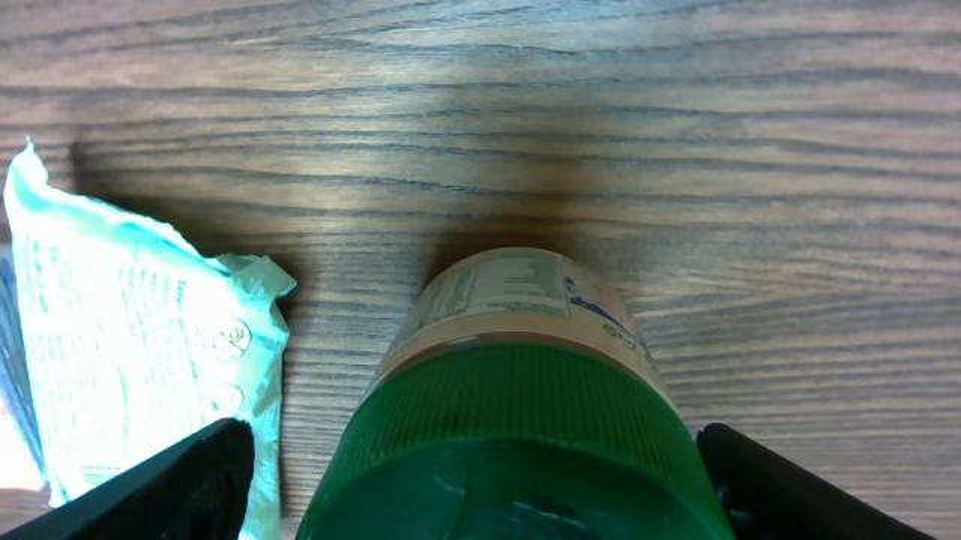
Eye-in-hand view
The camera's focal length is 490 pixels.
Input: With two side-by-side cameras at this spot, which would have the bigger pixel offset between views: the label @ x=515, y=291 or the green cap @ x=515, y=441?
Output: The green cap
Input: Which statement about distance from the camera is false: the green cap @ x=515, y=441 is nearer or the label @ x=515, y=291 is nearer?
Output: The label is nearer
